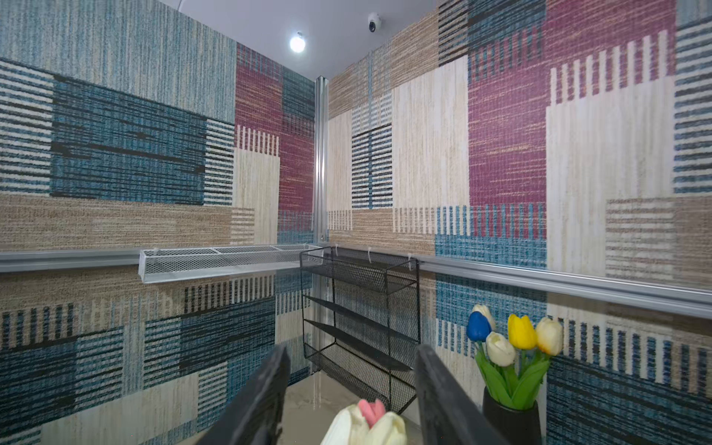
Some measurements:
For a person standing where the camera is and facing the same way, which hand, left or right, is nearer to the leaf at column 530, row 381?
A. left B. right

B

If I poke the black vase at column 517, row 425 on its right side, will it slide toward the centre of the photo?
A. no B. yes

B

